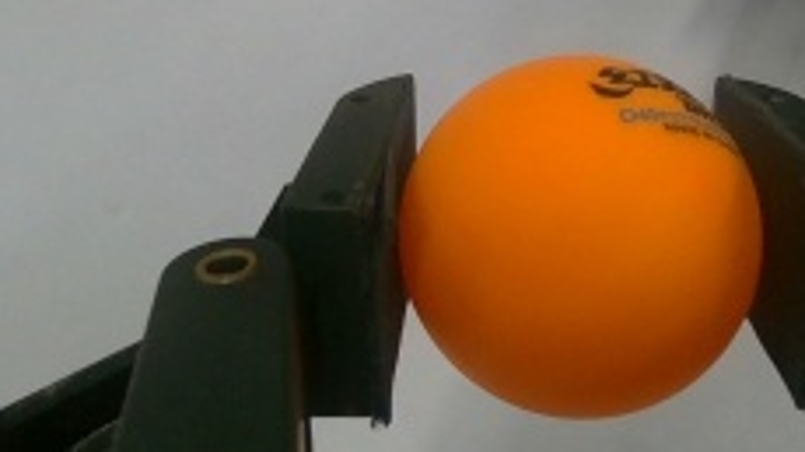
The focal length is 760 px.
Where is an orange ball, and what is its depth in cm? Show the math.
Pixel: (582, 229)
Edge pixels: (400, 236), (761, 236)
Apparent span = 761 - 400 = 361 px
True span ~ 4.0 cm
Depth = focal length * true span / apparent span = 760 * 4.0 / 361 = 8.4 cm
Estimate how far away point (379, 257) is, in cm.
7.9
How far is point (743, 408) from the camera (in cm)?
21.5
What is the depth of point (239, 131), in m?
0.23
